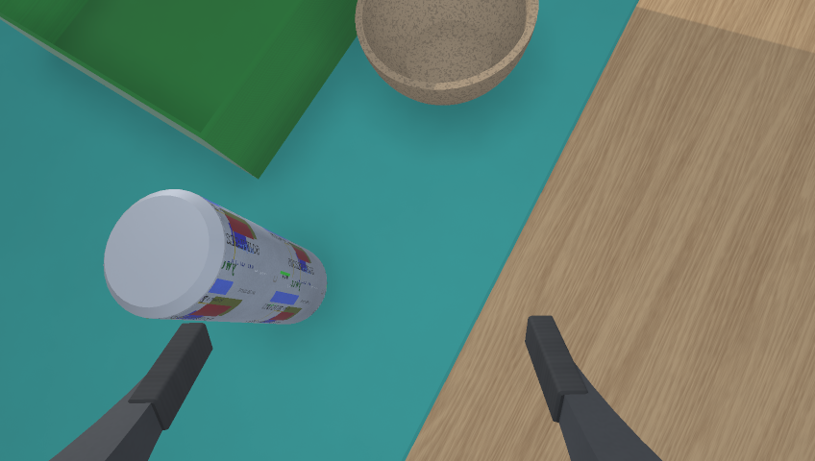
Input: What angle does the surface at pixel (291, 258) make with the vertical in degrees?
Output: 0 deg
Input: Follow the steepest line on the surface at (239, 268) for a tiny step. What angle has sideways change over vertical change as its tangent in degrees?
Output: 0 deg
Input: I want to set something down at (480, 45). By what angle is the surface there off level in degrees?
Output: 0 deg
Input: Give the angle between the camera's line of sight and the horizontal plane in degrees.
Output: 74 deg
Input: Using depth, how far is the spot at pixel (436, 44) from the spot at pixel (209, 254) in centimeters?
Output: 23 centimeters
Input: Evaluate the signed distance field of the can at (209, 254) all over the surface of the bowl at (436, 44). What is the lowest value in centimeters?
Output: 12 centimeters
